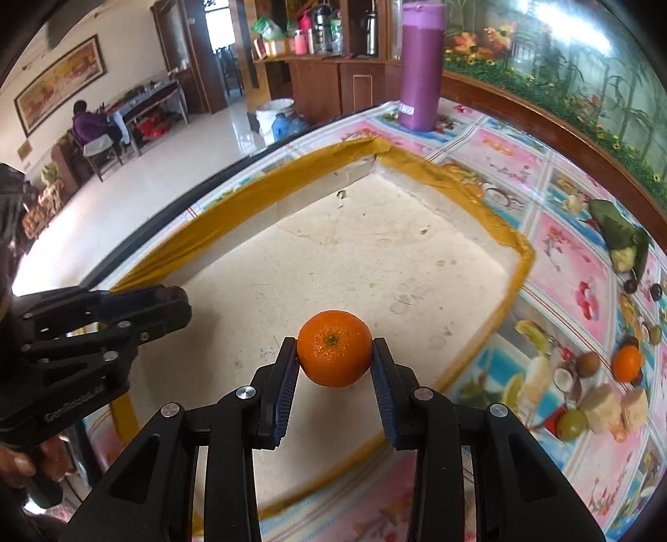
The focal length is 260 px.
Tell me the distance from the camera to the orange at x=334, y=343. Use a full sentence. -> The camera sees the orange at x=334, y=343 at a depth of 0.102 m.
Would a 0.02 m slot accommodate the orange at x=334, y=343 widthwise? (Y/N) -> N
